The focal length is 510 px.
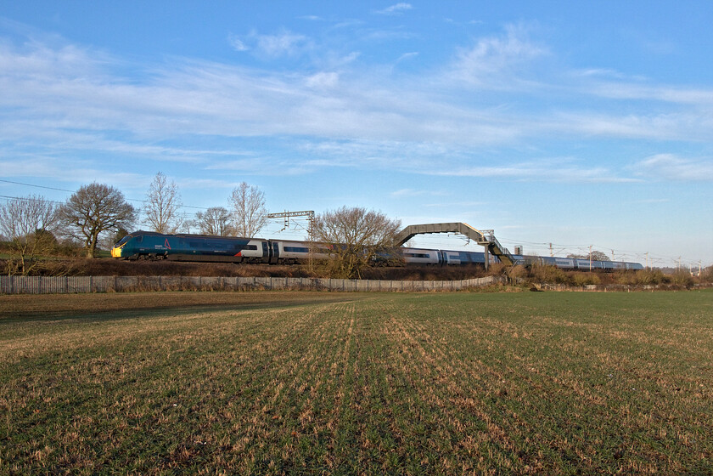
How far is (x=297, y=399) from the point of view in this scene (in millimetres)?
7707

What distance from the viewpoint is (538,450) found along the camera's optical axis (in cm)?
563

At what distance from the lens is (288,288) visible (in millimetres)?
53156

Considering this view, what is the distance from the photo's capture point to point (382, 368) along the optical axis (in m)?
10.2

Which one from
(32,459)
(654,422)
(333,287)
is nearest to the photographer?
(32,459)

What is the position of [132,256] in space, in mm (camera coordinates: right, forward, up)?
(-21256, 48688, -1734)

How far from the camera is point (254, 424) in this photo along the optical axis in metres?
6.43

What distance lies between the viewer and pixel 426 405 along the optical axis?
739 cm

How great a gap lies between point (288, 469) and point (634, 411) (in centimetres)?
507

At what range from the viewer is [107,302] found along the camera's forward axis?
109 feet

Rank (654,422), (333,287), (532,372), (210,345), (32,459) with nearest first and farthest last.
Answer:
(32,459) < (654,422) < (532,372) < (210,345) < (333,287)

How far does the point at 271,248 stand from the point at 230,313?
32207 mm

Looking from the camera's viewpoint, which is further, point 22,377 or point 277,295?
point 277,295

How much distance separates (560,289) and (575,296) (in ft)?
74.2

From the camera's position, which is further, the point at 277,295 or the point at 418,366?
the point at 277,295

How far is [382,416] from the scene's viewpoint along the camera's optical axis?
22.5ft

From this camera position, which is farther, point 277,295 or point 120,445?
point 277,295

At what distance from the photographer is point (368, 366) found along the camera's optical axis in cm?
1040

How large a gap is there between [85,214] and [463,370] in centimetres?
6164

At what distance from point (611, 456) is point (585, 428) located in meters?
0.94

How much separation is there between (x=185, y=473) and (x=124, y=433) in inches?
58.5

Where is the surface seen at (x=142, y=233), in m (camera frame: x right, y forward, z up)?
(-20.36, 48.66, 0.44)

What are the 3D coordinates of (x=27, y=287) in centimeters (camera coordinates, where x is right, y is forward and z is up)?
(-2388, 3719, -360)
